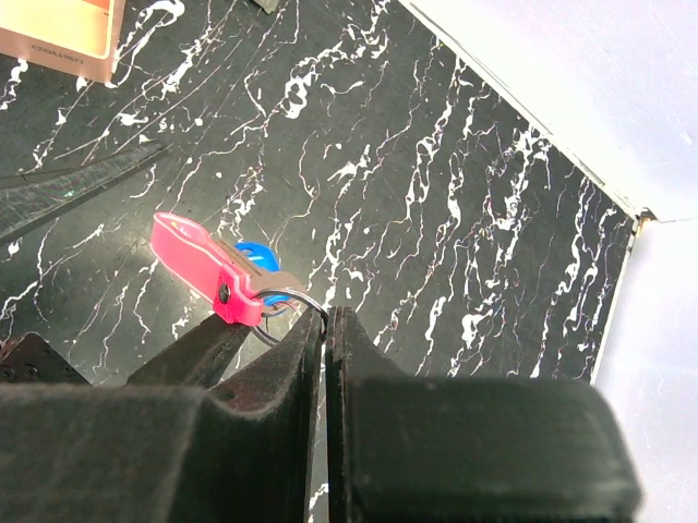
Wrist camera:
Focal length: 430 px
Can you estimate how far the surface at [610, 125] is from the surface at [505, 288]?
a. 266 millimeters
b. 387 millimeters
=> a
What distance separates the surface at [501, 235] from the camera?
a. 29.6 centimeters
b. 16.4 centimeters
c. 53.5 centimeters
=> c
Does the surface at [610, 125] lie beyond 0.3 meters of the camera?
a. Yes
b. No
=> a
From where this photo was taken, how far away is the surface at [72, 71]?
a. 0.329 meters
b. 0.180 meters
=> a
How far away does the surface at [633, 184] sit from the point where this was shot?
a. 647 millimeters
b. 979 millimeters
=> a
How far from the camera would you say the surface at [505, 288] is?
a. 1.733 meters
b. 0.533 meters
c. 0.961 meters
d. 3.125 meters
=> b
